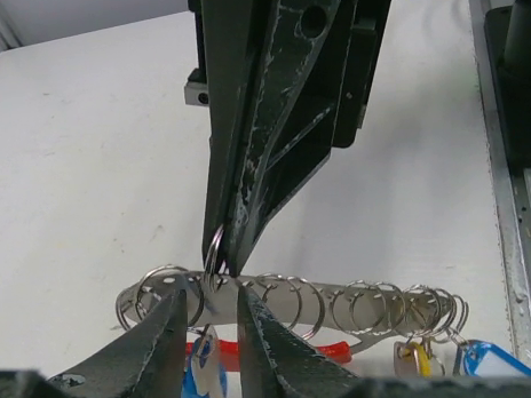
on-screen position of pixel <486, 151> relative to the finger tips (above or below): above
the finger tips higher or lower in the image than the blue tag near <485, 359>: higher
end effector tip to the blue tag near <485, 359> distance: 144 millimetres
